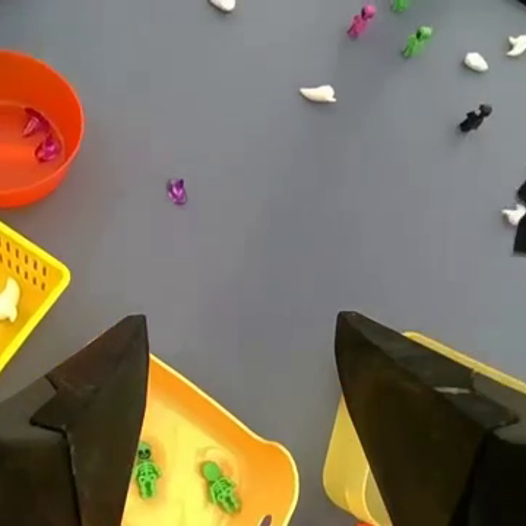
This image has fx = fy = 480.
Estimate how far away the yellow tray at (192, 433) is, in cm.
32.0
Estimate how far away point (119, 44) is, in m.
0.43
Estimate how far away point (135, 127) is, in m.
0.40
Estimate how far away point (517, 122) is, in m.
0.52
